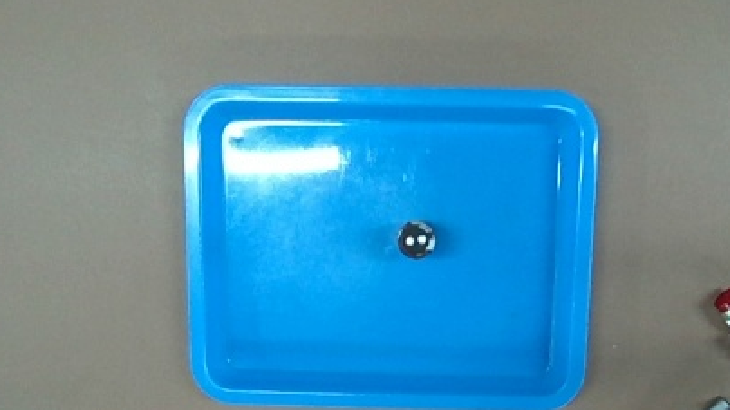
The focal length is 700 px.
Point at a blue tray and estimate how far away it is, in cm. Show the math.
Position in the image: (311, 309)
Edges: (186, 245), (591, 251)
Apparent span = √((591 − 186)² + (251 − 245)²) = 405 px
Real span ≈ 33.4 cm
Distance = focal length × real span ÷ apparent span = 700 × 33.4 ÷ 405 = 57.7 cm
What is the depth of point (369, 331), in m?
0.615
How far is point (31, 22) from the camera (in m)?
0.578
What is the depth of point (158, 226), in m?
0.603
